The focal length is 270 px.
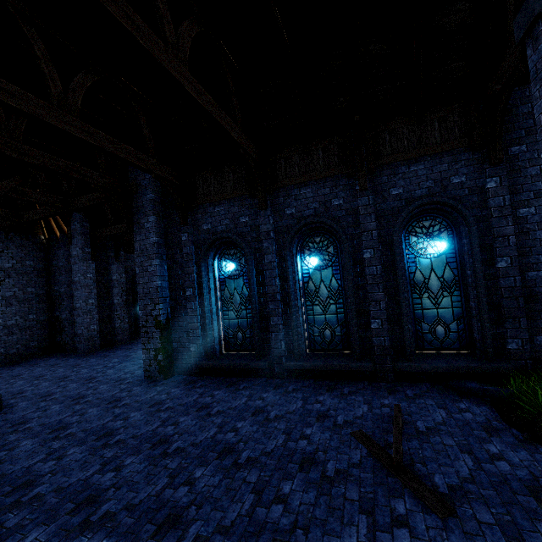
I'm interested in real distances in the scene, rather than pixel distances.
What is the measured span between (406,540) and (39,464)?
625 cm

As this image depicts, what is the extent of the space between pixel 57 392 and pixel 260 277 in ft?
25.8

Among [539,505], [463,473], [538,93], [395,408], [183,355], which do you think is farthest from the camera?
[183,355]

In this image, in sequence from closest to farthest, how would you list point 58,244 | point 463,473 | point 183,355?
point 463,473 < point 183,355 < point 58,244

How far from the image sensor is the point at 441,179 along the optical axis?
6.99 metres

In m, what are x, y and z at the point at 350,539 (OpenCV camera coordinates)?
(0.90, 3.04, 3.07)

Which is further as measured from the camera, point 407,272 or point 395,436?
point 407,272

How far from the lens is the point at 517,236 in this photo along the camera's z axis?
6.45m

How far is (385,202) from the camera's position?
293 inches

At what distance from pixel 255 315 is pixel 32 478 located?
18.6 feet

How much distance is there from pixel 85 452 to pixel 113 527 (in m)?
2.41

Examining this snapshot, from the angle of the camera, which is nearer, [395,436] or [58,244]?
[395,436]

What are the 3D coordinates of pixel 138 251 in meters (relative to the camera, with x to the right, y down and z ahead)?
(-4.75, -0.71, 9.72)

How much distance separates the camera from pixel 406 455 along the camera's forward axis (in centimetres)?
438

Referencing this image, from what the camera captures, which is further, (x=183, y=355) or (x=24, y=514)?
(x=183, y=355)

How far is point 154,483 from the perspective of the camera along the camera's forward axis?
4.29m

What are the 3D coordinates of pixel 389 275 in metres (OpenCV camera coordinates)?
(3.22, 0.13, 7.39)

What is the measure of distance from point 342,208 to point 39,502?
8.54m

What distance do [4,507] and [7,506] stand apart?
28mm

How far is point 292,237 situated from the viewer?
8.08 metres

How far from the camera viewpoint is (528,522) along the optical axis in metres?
3.07

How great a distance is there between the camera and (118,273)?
17.5 m

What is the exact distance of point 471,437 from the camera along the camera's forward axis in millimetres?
4672
